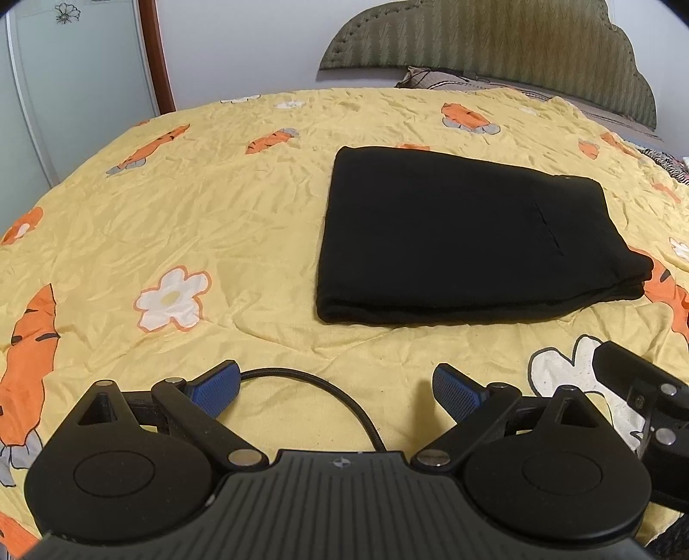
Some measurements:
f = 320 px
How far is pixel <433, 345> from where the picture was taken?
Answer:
174 millimeters
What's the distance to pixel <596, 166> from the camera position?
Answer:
376 millimeters
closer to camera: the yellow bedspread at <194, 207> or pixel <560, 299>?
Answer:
pixel <560, 299>
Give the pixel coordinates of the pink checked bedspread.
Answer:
This photo doesn't show any pink checked bedspread.
